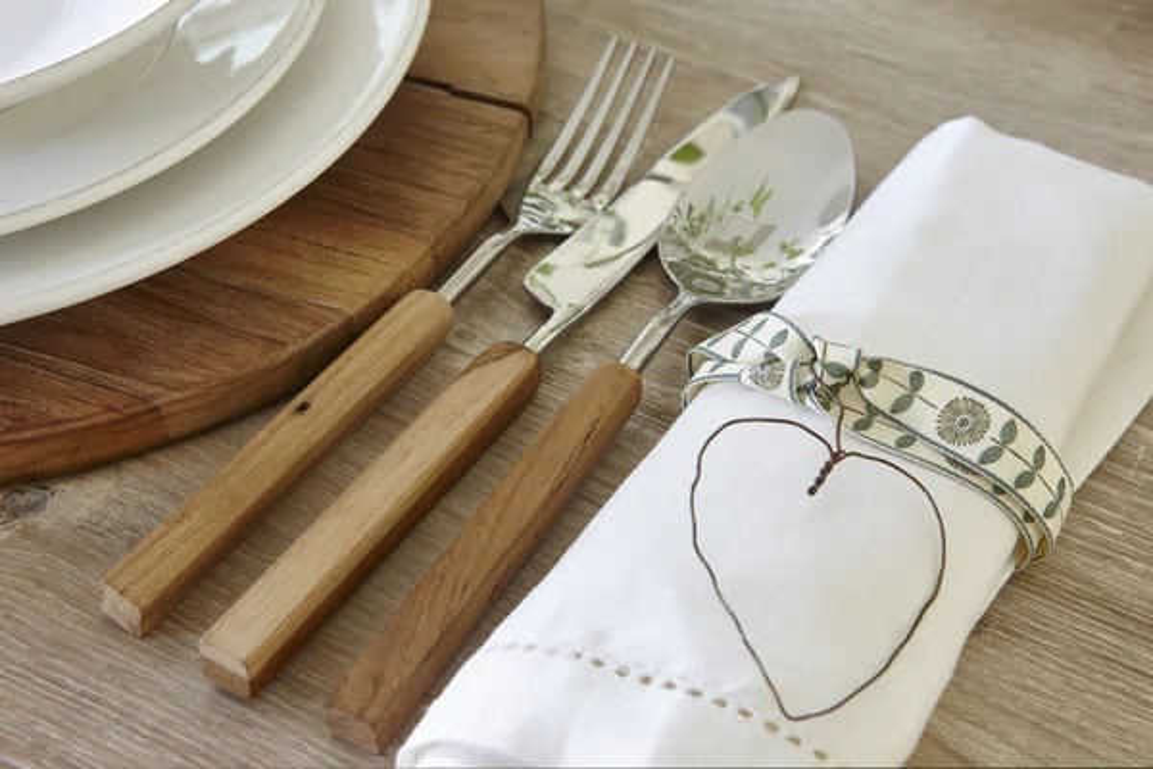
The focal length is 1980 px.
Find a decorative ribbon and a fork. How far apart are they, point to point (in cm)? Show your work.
Decorative ribbon: at (900, 414), depth ~ 43.7 cm
Fork: at (371, 366), depth ~ 47.7 cm
Difference across the image ~ 12.1 cm
Depth difference = 47.7 - 43.7 = 4.0 cm
Straight-line distance = sqrt(difference across the image**2 + depth difference**2) = sqrt(12.1**2 + 4.0**2) = 12.7 cm
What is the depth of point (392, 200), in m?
0.532
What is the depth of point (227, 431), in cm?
48.4
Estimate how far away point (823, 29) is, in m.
0.642
